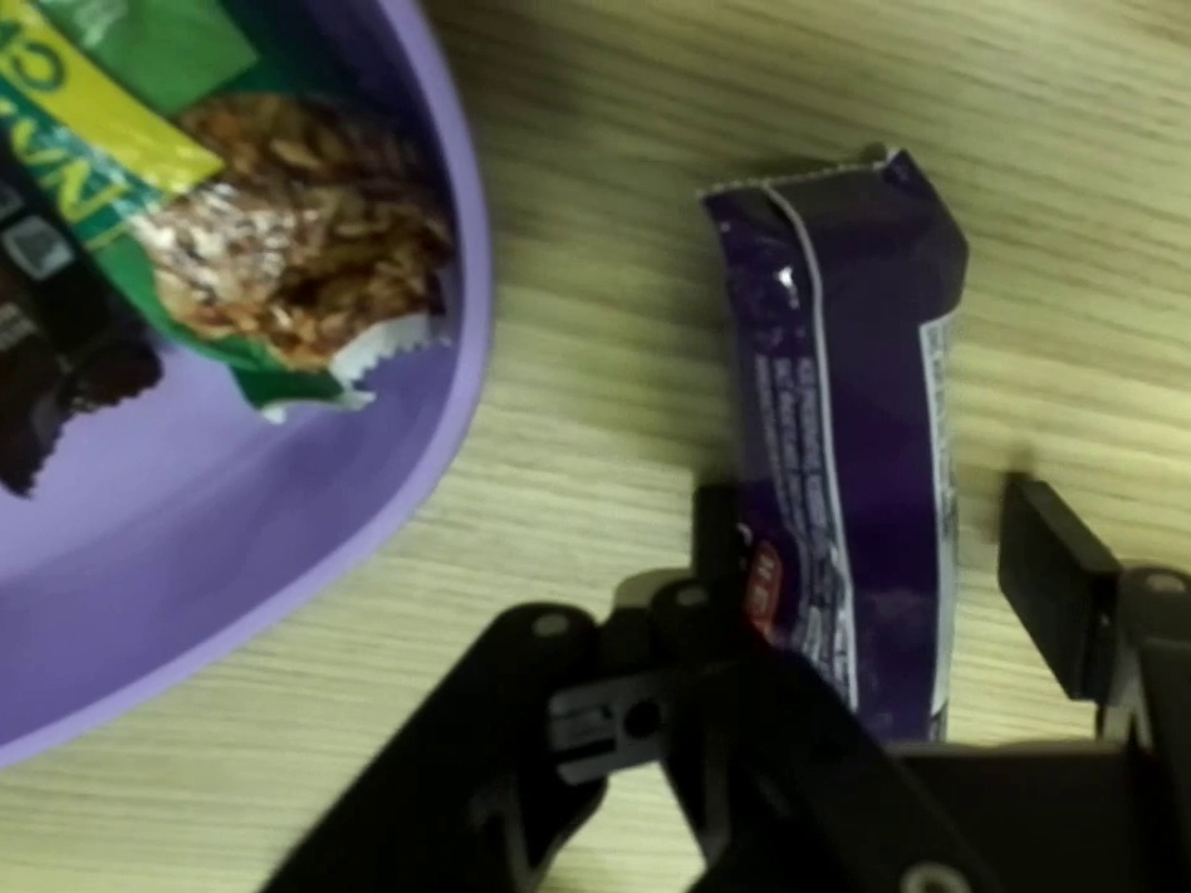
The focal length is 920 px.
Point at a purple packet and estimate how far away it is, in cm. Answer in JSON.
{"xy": [841, 236], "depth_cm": 12.0}
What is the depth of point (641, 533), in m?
0.170
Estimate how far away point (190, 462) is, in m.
0.156
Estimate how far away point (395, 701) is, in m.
0.186
